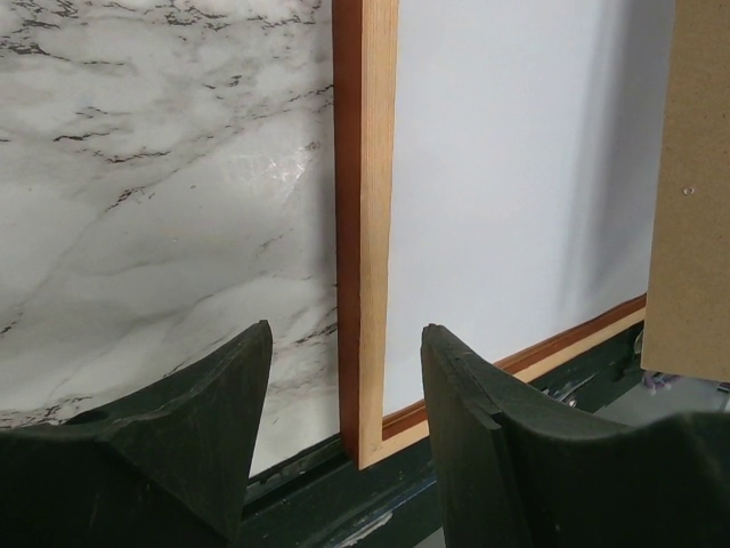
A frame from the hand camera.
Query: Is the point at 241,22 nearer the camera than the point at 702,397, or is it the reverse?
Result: The point at 241,22
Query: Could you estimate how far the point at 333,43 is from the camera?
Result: About 6.1 in
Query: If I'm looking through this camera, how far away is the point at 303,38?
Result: About 5.9 in
